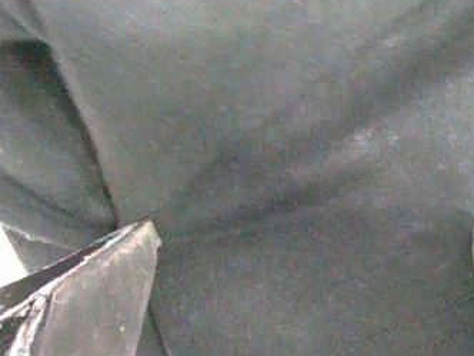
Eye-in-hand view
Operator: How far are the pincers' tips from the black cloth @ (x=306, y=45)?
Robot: 2.0 in
